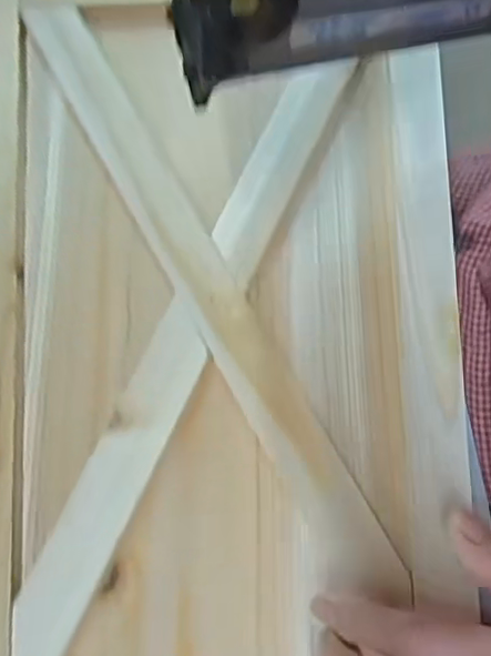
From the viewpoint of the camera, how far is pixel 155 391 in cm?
29.5

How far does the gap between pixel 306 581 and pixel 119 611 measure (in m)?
0.080

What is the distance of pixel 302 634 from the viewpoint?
236mm

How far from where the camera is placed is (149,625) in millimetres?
254

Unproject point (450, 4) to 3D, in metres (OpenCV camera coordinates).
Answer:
(0.090, -0.134, 0.283)

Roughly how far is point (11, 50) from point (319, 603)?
0.336m

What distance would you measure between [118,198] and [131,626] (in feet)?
0.679

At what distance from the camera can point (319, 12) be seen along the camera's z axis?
26.4 centimetres

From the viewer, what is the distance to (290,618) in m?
0.241

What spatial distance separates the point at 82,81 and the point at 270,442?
229 mm

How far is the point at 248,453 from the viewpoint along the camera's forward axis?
0.904 feet

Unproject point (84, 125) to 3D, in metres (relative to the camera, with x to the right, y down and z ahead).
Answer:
(-0.079, -0.099, 0.373)

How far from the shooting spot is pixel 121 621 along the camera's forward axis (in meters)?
0.256

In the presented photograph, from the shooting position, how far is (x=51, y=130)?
1.233ft

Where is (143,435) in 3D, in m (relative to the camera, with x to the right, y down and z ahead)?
(-0.043, 0.050, 0.286)

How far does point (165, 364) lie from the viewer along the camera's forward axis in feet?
0.986
